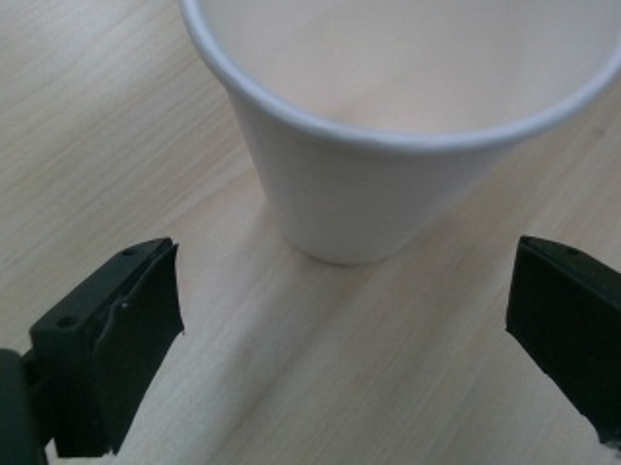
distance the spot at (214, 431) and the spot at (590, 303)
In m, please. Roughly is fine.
0.12 m.
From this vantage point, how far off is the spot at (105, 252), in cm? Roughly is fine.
17 cm.
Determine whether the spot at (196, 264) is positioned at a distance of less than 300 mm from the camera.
Yes.
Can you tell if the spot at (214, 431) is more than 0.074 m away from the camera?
Yes.
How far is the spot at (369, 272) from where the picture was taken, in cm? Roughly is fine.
17 cm.
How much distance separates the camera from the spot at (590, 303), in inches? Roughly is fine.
3 in.
